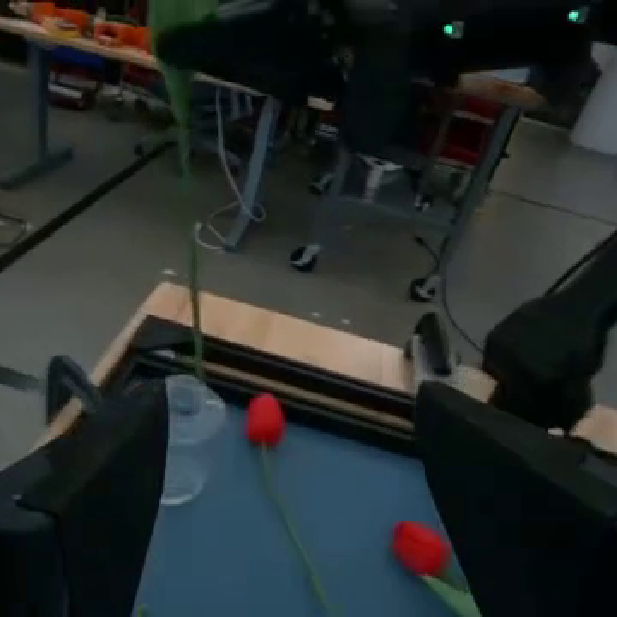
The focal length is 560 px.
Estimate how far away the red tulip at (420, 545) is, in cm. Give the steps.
Real size ≈ 3.3 cm
Edge pixels: (409, 568), (429, 528)
Size in the image = sqrt((429 - 409)^2 + (568 - 528)^2) = 45 px
Depth = focal length * real size / size in the image = 560 * 3.3 / 45 = 41.1 cm
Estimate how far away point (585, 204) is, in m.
4.22
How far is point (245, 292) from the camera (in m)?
2.41
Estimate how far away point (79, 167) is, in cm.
324.1
